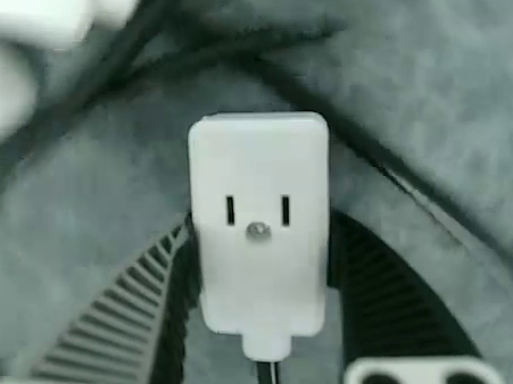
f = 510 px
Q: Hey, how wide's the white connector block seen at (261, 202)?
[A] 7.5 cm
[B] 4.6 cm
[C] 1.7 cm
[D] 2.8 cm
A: D
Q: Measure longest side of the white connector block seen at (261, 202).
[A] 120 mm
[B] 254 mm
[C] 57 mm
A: C
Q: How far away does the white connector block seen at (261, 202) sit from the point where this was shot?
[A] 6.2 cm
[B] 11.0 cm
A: B
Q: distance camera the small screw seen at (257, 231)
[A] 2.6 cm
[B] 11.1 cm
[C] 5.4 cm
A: B
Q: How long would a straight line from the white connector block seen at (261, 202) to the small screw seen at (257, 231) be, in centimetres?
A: 0.7 cm
